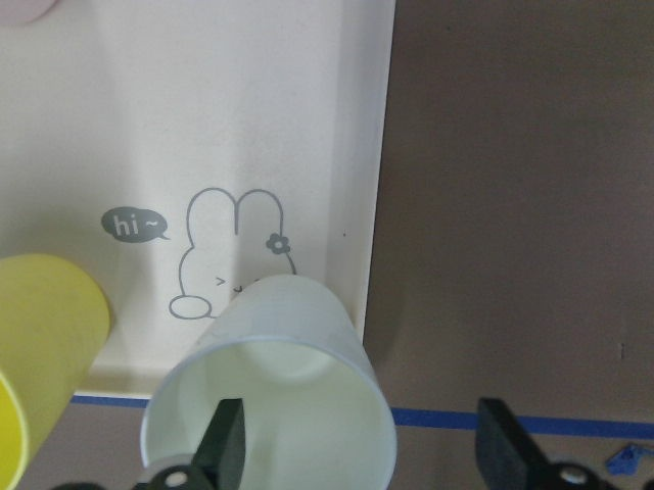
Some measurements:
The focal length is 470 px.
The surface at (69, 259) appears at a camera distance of 21.0cm.
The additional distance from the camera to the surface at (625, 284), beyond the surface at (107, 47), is 3.3cm.
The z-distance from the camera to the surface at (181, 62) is 18.8cm.
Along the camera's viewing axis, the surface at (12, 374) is 13.7cm out.
